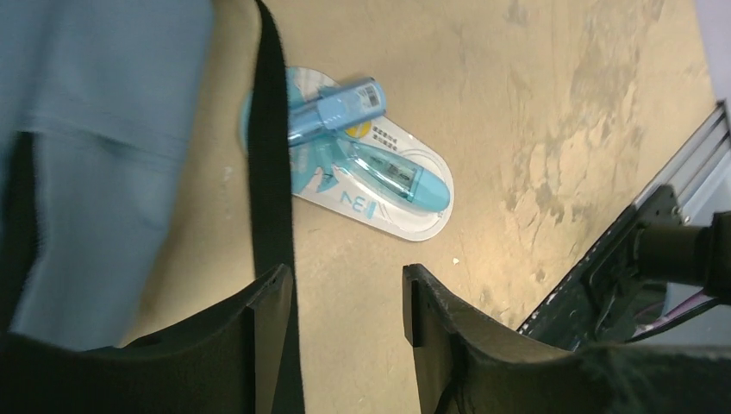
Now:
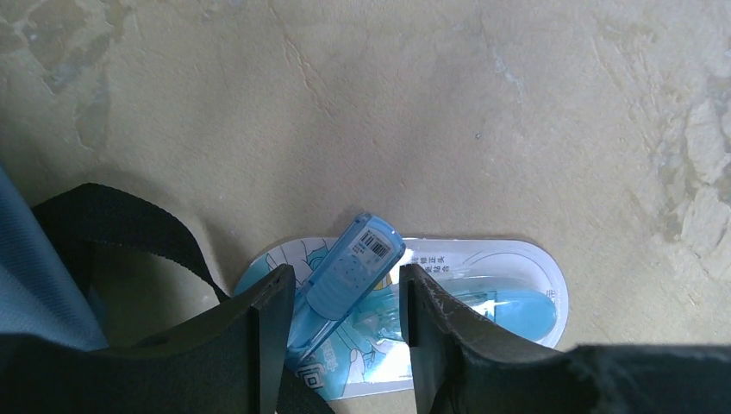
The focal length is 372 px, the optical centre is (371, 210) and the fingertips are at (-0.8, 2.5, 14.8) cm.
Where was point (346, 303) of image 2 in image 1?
[339, 121]
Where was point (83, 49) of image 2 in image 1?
out of view
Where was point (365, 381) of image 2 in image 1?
[318, 192]
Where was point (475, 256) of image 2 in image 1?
[414, 150]
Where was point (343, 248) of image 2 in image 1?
[352, 88]
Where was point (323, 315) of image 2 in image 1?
[322, 119]
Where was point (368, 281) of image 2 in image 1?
[358, 115]
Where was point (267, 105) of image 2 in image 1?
out of view
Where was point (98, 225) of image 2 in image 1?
out of view
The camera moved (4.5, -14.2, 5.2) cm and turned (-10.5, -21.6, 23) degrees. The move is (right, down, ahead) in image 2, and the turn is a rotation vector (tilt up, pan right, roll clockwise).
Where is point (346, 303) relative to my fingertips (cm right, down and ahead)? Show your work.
In image 1: (339, 121)
Lens distortion: small
Corrected for the turn = (339, 121) rotated by (10.5, 21.6, -23) degrees = (431, 36)
Shift in y = 36 − 303 = -267 px
Pixels from centre = 36 − 210 = -174 px
Depth = (focal length × move down − pixels from centre × move ahead) / shift = (372 × (-14.2) − (-174) × 5.2) / (-267) = (-5282.4 − (-904.8)) / (-267) = -4377.6 / (-267) = 16.4 cm
Right of the camera = (x − centre x) × depth / focal length = (346 − 371) × 16.4 / 372 = -1.1 cm
Down from the camera = (y − centre y) × depth / focal length = (303 − 210) × 16.4 / 372 = 4.1 cm
Offset = (right, down, depth) − fingertips = (-1.1, 4.1, 16.4) − (-0.8, 2.5, 14.8) = (-0.3, 1.6, 1.6) cm
If I closed now, would that point be between the fingertips? no
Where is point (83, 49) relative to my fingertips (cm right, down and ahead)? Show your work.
In image 1: out of view, so can't triangulate
Estimated depth ≈ 15.6 cm
Right of the camera ≈ -12.3 cm
Down from the camera ≈ -6.9 cm
Offset = (right, down, depth) − fingertips = (-12.3, -6.9, 15.6) − (-0.8, 2.5, 14.8) = (-11.5, -9.4, 0.8) cm
If I closed now, would that point be between the fingertips? no
